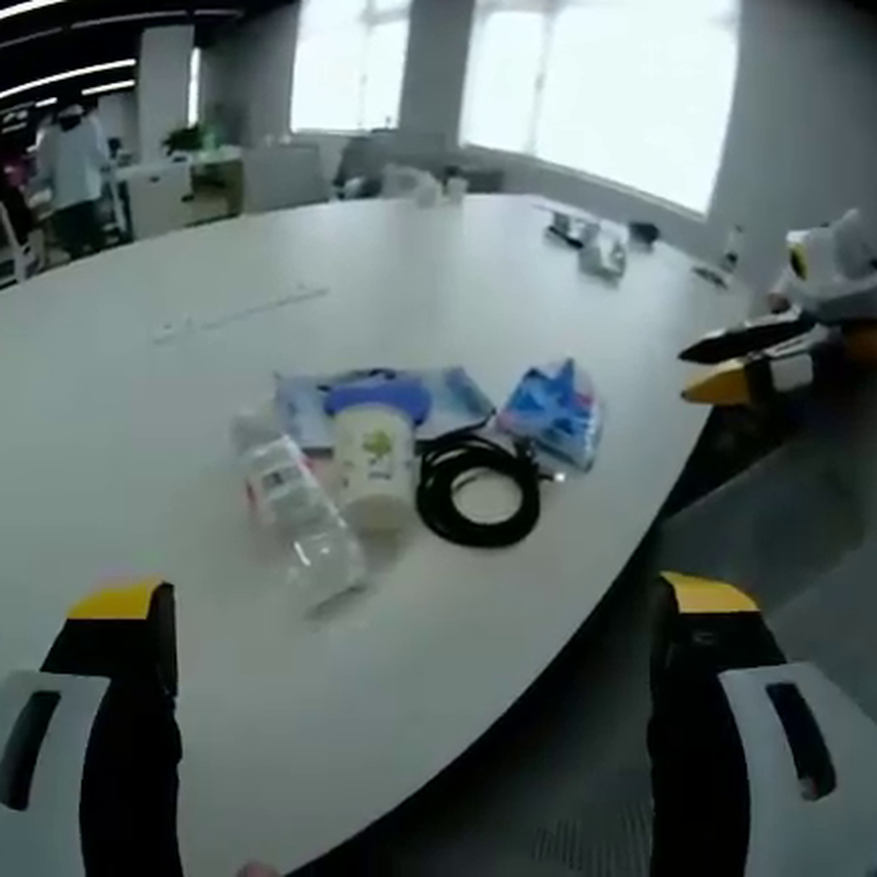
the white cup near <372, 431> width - 0.054 meters
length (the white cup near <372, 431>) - 0.098 meters
